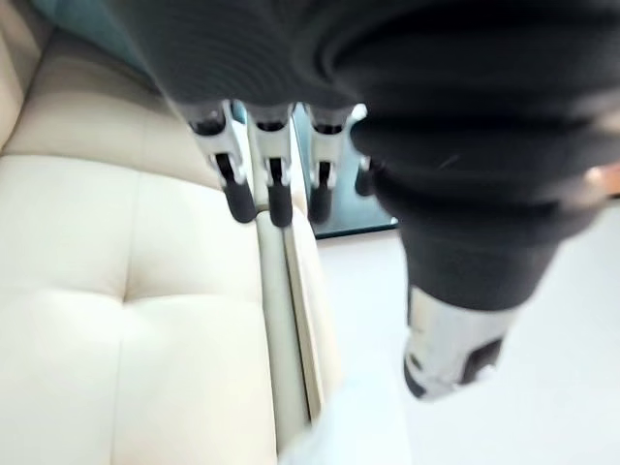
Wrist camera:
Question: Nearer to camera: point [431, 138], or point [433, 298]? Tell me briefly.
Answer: Point [431, 138], by the look of it.

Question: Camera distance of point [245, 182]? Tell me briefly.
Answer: I'd estimate 0.15 m.

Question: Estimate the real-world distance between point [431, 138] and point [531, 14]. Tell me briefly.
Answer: Around 0.02 m, point to point.

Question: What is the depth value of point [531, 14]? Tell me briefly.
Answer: About 0.04 m from the camera.

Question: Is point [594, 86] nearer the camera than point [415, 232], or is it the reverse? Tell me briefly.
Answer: Point [594, 86], by the look of it.

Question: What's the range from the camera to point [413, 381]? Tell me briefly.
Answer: Its depth is about 0.10 m.

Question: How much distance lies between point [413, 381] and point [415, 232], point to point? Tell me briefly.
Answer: 0.06 m

